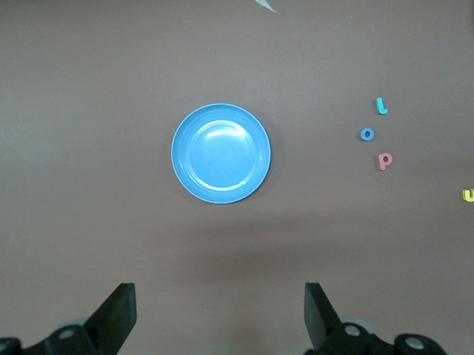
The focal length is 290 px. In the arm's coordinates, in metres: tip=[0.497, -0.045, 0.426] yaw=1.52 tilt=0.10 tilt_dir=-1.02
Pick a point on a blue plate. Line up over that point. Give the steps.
Blue plate: pixel (221, 151)
Where the gripper would land: (252, 181)
Error right in the picture ≈ -0.063 m
Error up in the picture ≈ 0.059 m
Picture right, in the arm's axes = (cos(yaw), sin(yaw)) = (cos(1.52), sin(1.52)) = (0.051, 0.999)
Picture up, in the arm's axes = (-sin(yaw), cos(yaw)) = (-0.999, 0.051)
Move = error right × picture right + error up × picture up = -0.063 × (0.051, 0.999) + 0.059 × (-0.999, 0.051) = (-0.062, -0.060) m
Target = tip + move = (0.497, -0.045) + (-0.062, -0.060) = (0.435, -0.105) m
Distance to move = √((-0.062)² + (-0.060)²) = 0.086 m
Lined up already (within 0.02 m)? 0.086 ≥ 0.02, so no
